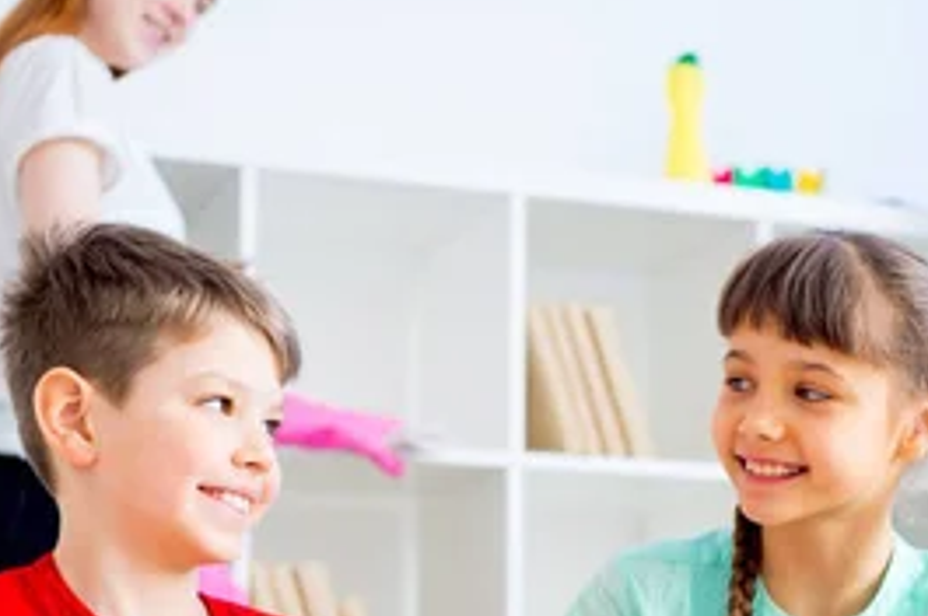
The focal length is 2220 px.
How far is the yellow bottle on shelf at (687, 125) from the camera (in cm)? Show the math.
Edges: (687, 52), (687, 182)
True size ≈ 20.7 cm
Size in pixels = 182 - 52 = 130 px
Distance from the camera = focal length * true size / size in pixels = 2220 * 20.7 / 130 = 353.5 cm
